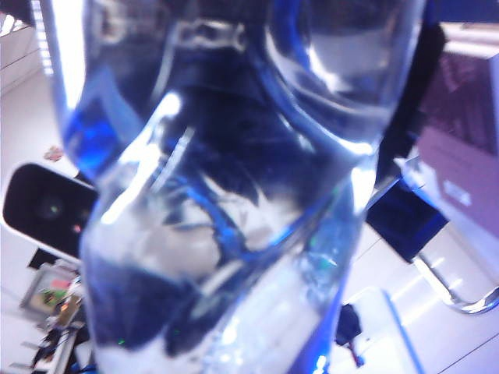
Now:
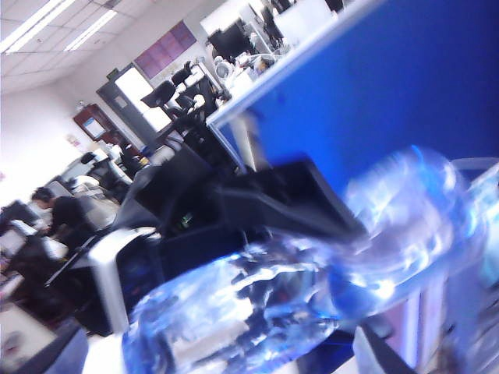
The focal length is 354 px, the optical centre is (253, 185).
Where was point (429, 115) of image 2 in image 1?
out of view
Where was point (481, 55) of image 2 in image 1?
out of view
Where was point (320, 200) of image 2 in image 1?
moved
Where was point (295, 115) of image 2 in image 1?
out of view
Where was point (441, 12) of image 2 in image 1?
out of view
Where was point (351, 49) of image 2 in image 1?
out of view
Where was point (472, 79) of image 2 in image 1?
out of view
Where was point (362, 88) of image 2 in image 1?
out of view
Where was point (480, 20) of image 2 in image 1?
out of view
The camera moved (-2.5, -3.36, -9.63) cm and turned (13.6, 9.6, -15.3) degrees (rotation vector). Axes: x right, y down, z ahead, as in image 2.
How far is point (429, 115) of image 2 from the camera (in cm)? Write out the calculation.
In image 1: out of view, so can't triangulate
Estimated depth ≈ 69.6 cm
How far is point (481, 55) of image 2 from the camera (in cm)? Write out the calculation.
In image 1: out of view, so can't triangulate
Estimated depth ≈ 67.7 cm
